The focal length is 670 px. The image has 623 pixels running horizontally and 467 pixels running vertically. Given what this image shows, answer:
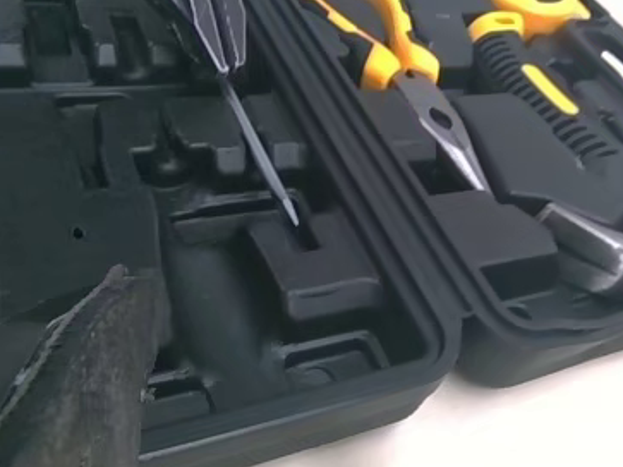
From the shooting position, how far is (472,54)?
0.940ft

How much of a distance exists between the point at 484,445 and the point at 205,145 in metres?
0.121

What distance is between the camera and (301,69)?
0.800ft

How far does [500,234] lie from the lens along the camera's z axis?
0.205 metres

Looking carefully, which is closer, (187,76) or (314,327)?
(314,327)

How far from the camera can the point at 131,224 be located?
0.597ft

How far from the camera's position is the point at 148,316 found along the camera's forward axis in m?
0.101

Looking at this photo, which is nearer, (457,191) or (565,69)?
(457,191)

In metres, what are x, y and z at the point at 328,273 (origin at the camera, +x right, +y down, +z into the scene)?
(0.005, 0.011, 0.186)

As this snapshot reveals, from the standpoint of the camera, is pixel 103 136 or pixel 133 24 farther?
pixel 133 24

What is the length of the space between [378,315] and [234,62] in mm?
101

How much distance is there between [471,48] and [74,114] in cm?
16.8

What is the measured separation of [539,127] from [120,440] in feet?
0.689

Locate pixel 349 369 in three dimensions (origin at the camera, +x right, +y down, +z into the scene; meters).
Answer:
(0.010, 0.035, 0.175)

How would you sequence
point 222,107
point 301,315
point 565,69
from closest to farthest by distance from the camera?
1. point 301,315
2. point 222,107
3. point 565,69

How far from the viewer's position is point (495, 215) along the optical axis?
21.1cm

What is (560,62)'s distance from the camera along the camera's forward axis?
1.008ft

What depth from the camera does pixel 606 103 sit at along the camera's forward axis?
28.0 cm

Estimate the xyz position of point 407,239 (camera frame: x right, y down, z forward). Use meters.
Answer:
(0.028, 0.002, 0.196)

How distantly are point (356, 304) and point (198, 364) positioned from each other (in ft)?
0.150

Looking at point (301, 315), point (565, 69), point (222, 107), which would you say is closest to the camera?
point (301, 315)

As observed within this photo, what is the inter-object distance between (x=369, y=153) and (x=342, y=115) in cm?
2.0

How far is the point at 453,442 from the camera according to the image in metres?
0.180
